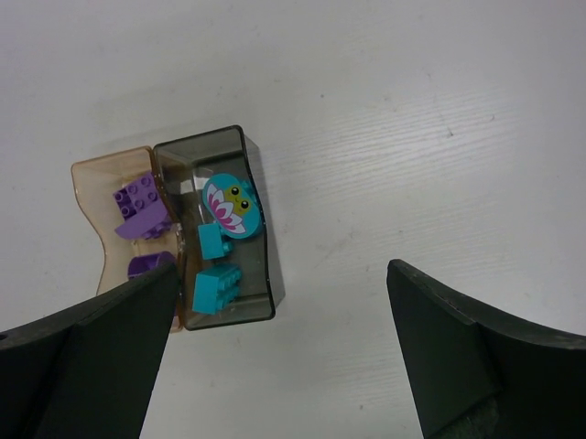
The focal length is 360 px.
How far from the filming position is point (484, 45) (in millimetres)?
319

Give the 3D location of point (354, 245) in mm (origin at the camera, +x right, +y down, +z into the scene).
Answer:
(56, 22, 341)

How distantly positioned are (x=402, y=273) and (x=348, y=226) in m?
0.21

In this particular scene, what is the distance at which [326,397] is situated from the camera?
34.9cm

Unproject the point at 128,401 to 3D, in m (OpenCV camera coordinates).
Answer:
(-0.049, 0.052, 0.105)

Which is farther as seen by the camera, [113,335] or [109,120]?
[109,120]

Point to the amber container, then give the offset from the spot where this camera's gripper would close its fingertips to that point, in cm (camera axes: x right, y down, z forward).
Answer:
(90, 183), offset (-18.8, -5.6, 19.0)

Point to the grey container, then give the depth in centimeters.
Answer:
(209, 144), 32.5 centimeters

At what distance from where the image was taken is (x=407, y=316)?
123 mm

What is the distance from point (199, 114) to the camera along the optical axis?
364mm

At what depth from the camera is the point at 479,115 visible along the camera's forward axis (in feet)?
1.05

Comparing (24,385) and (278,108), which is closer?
(24,385)

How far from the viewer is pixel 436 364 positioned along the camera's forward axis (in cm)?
9.9

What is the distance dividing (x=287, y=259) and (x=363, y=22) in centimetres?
23.5

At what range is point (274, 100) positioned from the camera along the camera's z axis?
35.1 cm

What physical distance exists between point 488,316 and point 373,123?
0.907ft

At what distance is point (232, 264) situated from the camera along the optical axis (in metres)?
0.35

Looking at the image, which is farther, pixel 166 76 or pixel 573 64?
pixel 166 76
